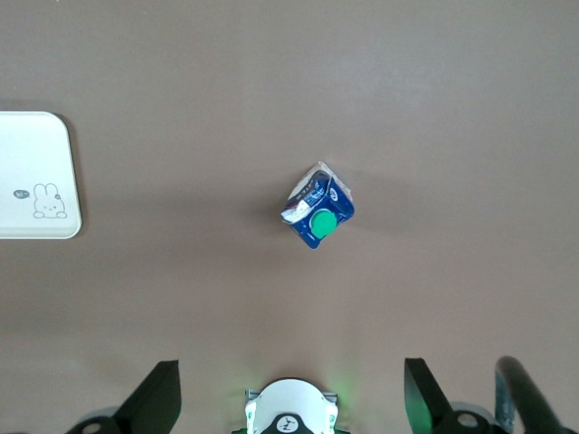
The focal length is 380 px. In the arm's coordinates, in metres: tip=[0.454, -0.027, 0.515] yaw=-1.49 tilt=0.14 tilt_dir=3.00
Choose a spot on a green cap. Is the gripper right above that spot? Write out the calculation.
Green cap: pixel (322, 220)
Going straight down, the gripper lands at: (313, 210)
Offset right in the picture ≈ 0.011 m
Offset up in the picture ≈ -0.013 m
Picture right, in the arm's axes = (cos(yaw), sin(yaw)) = (cos(-1.49), sin(-1.49)) = (0.081, -0.997)
Picture up, in the arm's axes = (-sin(yaw), cos(yaw)) = (0.997, 0.081)
Move = offset right · picture right + offset up · picture up = 0.011 · (0.081, -0.997) + (-0.013) · (0.997, 0.081) = (-0.012, -0.012) m
New position = tip + move = (0.454, -0.027) + (-0.012, -0.012) = (0.442, -0.039) m
Length of the move = √((-0.012)² + (-0.012)²) = 0.017 m
Lined up (within 0.02 m)? 0.017 < 0.02, so yes
